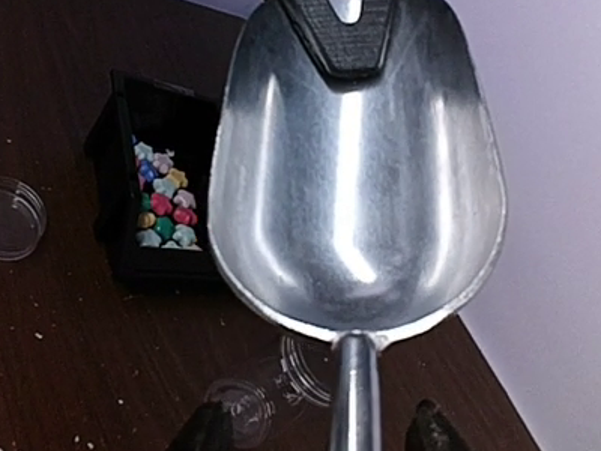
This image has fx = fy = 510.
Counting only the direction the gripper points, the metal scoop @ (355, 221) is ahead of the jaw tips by 5 cm.
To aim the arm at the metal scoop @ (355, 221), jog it 1 cm right and 2 cm up.
